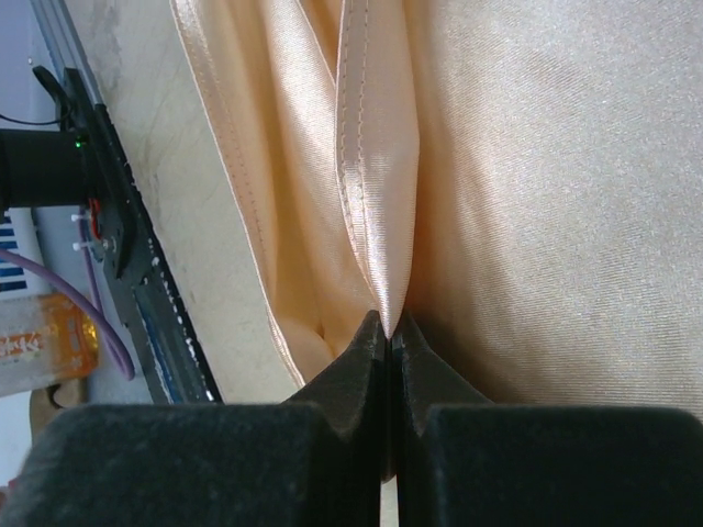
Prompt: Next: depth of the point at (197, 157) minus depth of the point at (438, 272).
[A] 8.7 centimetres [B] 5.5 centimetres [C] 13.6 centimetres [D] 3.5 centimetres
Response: C

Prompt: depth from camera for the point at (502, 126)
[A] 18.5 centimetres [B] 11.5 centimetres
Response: B

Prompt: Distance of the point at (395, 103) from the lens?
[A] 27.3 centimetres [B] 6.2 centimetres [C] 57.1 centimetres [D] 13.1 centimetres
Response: D

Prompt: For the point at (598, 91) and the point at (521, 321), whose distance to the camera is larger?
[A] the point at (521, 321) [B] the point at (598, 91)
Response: A

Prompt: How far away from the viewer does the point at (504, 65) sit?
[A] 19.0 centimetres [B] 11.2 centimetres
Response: B

